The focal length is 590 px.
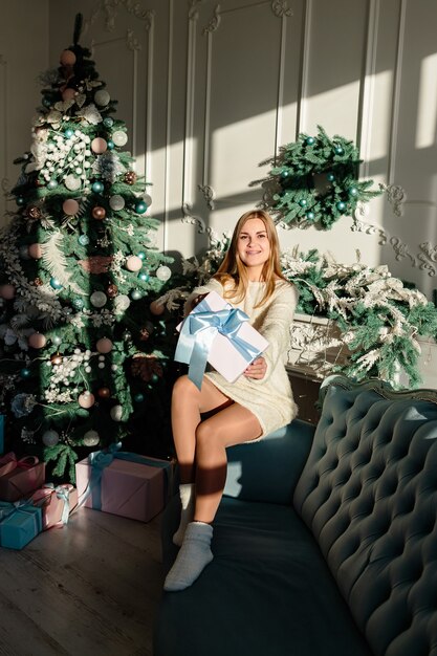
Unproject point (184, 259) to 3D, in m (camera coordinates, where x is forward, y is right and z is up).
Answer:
(4.52, -0.26, 0.52)

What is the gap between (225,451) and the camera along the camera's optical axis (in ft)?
8.51

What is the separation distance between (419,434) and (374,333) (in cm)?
124

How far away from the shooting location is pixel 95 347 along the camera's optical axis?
3.70 metres

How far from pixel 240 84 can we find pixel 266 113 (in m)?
0.34

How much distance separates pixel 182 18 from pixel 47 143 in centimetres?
166

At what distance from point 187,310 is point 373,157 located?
152 cm

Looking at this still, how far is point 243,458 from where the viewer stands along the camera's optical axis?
104 inches

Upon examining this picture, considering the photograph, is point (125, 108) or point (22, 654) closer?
point (22, 654)

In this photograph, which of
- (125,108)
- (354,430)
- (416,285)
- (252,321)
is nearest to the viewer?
(354,430)

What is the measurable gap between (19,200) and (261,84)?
179 cm

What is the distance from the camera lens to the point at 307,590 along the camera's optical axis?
189 centimetres

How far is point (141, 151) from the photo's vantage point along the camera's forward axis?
16.0 feet

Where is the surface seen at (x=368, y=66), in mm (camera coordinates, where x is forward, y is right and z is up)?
(3459, 874, 1525)

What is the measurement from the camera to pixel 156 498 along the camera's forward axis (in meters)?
3.35

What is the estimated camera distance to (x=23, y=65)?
539cm

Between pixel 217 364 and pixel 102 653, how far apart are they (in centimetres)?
119

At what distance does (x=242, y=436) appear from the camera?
2.54m

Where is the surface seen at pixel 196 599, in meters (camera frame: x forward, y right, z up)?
(1.85, -0.07, -0.85)

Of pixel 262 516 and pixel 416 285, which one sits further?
pixel 416 285

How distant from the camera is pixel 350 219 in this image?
3.64 meters

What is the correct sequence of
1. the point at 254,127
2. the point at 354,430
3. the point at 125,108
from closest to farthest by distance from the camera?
the point at 354,430
the point at 254,127
the point at 125,108
